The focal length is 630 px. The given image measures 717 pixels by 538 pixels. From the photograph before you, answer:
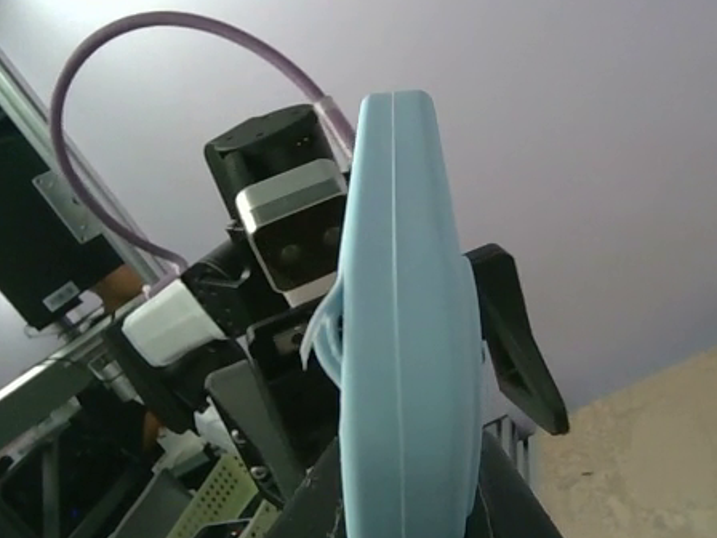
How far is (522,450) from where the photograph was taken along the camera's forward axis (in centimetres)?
77.5

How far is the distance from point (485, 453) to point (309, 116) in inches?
10.54

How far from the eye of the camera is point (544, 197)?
723 mm

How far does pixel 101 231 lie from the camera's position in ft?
2.920

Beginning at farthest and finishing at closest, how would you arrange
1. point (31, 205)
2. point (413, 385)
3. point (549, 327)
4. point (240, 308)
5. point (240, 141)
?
point (31, 205)
point (549, 327)
point (240, 308)
point (240, 141)
point (413, 385)

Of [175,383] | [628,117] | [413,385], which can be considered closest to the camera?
[413,385]

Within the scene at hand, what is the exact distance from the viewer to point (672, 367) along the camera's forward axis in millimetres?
716

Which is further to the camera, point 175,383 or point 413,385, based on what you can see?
point 175,383

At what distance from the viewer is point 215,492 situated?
1.065m

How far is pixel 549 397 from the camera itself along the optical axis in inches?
8.98

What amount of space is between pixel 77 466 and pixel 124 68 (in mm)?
3218

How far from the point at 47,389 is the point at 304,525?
1.012 metres

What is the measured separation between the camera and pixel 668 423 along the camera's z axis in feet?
2.105

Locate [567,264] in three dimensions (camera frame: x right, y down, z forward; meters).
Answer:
(0.255, -0.005, 0.748)

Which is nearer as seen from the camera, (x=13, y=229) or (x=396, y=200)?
(x=396, y=200)

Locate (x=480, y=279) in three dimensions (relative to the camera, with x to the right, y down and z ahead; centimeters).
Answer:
(5.2, 0.4, 26.2)

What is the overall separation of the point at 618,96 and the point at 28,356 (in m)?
3.722

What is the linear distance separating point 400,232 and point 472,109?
0.664m

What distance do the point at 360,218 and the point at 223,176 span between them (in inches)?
10.76

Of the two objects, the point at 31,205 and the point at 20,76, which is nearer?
the point at 20,76

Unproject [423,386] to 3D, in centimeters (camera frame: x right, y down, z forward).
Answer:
(0.7, 1.2, 6.4)

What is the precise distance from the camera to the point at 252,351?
0.919 feet

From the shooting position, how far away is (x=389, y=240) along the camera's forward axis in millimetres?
75
